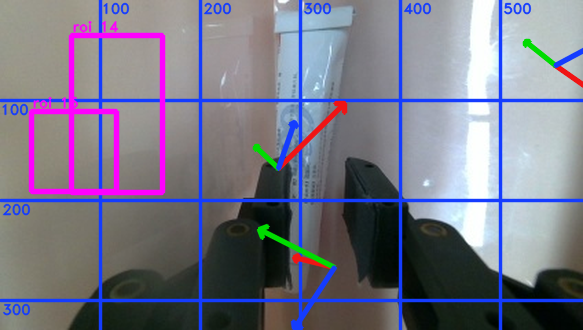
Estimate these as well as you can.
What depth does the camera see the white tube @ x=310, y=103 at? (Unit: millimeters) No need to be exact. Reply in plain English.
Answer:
Estimated at 125 mm.
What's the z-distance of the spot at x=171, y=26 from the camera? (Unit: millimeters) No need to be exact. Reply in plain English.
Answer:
Looks like 161 mm.
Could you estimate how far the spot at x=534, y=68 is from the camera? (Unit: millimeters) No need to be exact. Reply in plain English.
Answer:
113 mm from the camera.
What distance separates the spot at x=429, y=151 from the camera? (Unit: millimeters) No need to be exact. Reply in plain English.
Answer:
About 131 mm.
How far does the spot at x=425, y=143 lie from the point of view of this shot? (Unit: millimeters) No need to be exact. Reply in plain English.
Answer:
Approximately 131 mm.
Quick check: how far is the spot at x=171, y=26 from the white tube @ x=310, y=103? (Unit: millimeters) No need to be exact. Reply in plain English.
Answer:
About 95 mm.
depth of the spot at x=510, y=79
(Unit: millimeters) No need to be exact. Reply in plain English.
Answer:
Somewhere near 116 mm.
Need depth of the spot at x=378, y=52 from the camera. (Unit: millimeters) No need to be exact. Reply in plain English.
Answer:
Looks like 130 mm.
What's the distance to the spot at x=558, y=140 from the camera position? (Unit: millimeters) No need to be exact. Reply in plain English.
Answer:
Somewhere near 115 mm.
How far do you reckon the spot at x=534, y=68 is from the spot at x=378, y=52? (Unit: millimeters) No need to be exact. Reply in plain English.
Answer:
I'd say 58 mm.
